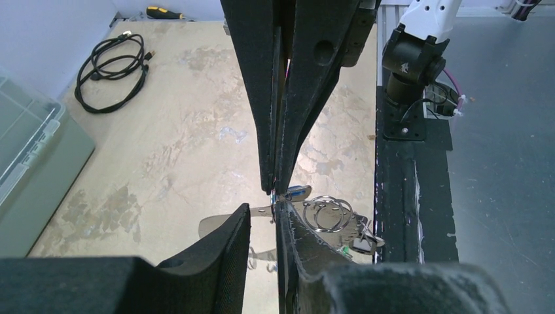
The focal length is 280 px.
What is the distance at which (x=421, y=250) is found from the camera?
396mm

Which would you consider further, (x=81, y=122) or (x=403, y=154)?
(x=81, y=122)

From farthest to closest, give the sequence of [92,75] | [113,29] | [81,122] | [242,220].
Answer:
1. [113,29]
2. [92,75]
3. [81,122]
4. [242,220]

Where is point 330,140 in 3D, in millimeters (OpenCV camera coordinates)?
(89, -35, 512)

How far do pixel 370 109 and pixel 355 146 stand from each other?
0.296 ft

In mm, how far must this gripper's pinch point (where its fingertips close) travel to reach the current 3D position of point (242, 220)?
36

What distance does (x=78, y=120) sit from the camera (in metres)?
0.61

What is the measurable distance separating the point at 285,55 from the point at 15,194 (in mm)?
508

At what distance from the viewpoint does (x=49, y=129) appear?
1.457 ft

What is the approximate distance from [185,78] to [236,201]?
0.34m

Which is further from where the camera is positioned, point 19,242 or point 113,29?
point 113,29

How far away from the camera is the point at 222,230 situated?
101 mm

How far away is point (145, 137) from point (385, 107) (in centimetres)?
47.1

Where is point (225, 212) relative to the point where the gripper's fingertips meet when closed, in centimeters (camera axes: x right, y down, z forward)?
(-8.5, 6.3, 31.5)

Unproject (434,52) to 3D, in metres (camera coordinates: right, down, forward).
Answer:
(0.217, -0.152, 0.396)

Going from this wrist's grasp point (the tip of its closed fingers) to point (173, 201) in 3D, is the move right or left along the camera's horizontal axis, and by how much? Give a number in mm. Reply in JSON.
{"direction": "left", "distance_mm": 178}

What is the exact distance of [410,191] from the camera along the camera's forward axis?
0.44 meters

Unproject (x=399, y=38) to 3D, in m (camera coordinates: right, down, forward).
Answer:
(0.174, -0.178, 0.413)

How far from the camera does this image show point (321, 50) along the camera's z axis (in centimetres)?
10.4

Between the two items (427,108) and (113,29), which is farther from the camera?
(113,29)

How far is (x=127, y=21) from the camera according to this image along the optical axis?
78.5 cm

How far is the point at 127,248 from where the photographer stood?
449mm

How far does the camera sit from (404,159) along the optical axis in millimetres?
472

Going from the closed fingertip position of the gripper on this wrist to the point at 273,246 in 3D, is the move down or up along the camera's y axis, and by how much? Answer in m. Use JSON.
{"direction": "down", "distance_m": 0.107}

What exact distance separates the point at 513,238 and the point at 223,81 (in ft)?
1.91

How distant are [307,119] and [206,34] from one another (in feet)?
2.26

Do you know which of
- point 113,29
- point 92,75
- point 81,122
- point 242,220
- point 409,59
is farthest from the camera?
point 113,29
